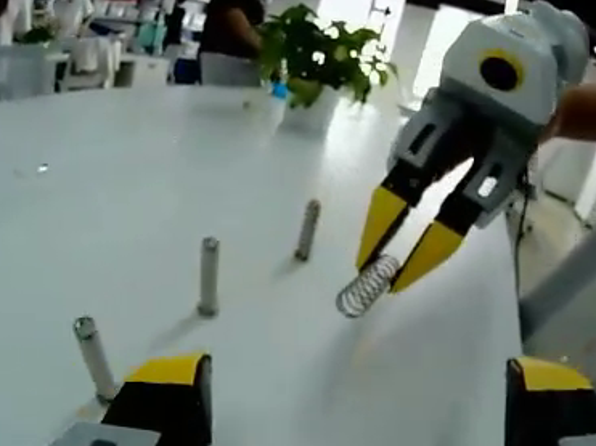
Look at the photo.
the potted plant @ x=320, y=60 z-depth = 77.7cm
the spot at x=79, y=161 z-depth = 42.0cm
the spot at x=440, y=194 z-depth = 59.3cm
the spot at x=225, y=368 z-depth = 19.5cm
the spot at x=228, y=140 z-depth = 64.3cm
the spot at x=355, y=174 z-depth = 60.2cm
